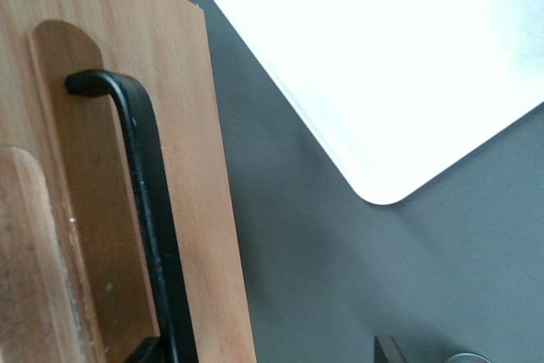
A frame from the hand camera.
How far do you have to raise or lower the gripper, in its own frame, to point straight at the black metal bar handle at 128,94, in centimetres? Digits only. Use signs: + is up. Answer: +10.3
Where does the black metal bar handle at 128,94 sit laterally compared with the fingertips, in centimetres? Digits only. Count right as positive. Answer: -4.9
